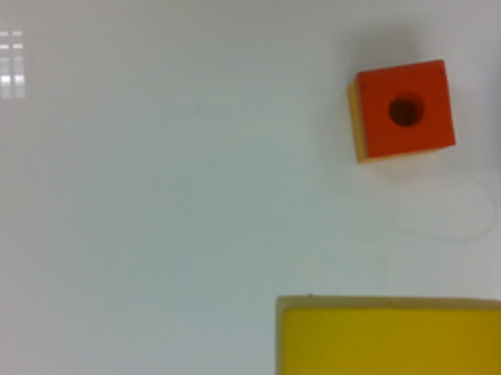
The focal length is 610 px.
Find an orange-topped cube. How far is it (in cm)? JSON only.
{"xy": [400, 104], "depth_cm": 29.5}
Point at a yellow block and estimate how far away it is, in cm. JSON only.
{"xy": [348, 352], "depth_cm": 11.7}
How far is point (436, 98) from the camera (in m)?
0.285
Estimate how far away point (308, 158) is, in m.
0.314
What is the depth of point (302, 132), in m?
0.313
